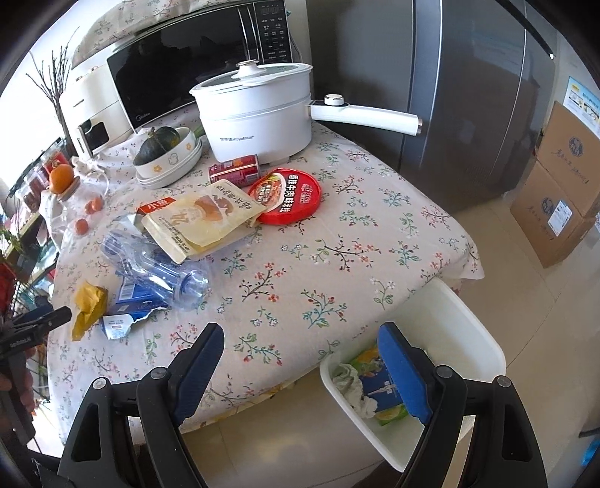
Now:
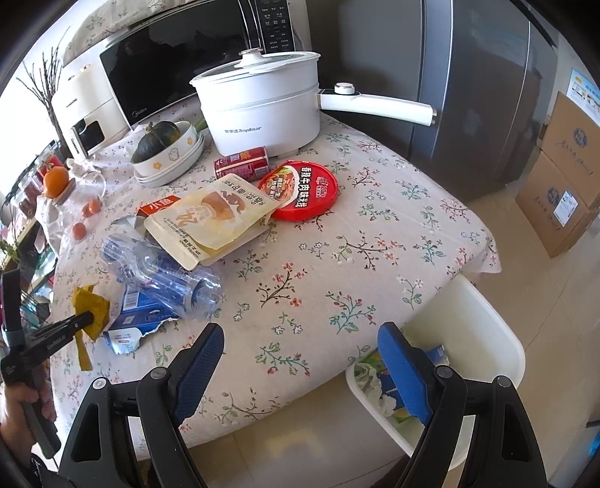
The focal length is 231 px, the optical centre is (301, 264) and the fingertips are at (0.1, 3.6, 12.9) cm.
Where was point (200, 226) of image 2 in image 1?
[191, 225]
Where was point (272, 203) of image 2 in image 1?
[258, 208]
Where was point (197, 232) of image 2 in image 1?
[187, 230]
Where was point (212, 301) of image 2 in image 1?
[200, 294]
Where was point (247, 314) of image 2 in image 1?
[229, 307]
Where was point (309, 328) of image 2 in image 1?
[284, 322]
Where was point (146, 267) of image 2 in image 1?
[144, 261]
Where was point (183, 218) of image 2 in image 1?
[177, 217]
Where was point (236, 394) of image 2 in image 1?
[215, 379]
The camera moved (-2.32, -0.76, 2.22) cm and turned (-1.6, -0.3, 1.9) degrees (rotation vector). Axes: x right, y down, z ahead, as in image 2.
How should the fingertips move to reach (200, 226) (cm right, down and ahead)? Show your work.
Match in image 1: (191, 225)
Lens distortion: small
With the camera's turn undone = (191, 225) rotated by (1.6, 0.3, -1.9) degrees = (191, 222)
Shift in x = 191 - 200 = -9 px, too small to triangulate
Depth ~ 22.6 cm
Right of the camera ~ -10.8 cm
Down from the camera ~ -4.0 cm
From the fingertips = (right, down, depth) - fingertips = (-10.8, -4.0, 22.6) - (0.1, 3.6, 12.9) = (-10.9, -7.6, 9.7) cm
Between the fingers? no
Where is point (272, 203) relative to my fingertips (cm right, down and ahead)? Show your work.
Match in image 1: (258, 208)
Lens distortion: small
With the camera's turn undone = (258, 208) rotated by (1.6, 0.3, -1.9) degrees = (257, 203)
Shift in x = 257 - 272 = -15 px
Pixels from centre = 257 - 301 = -44 px
Depth = (focal length * move right - pixels from centre * move ahead) / shift = (231 * (-2.32) - (-44) * 2.22) / (-15) = (-535.92 - (-97.68)) / (-15) = -438.24 / (-15) = 29.2 cm
Right of the camera ~ -3.8 cm
Down from the camera ~ -7.9 cm
From the fingertips = (right, down, depth) - fingertips = (-3.8, -7.9, 29.2) - (0.1, 3.6, 12.9) = (-3.9, -11.5, 16.3) cm
Between the fingers? no
